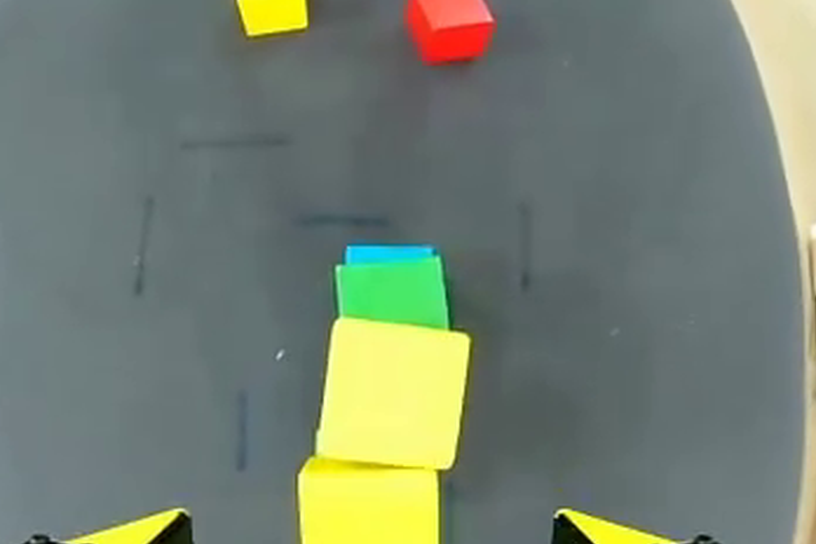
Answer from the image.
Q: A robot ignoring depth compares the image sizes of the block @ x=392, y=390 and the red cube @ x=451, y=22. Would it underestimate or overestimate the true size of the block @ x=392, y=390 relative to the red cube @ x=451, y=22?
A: overestimate
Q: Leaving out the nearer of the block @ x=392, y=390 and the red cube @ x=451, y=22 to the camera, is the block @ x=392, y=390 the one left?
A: no
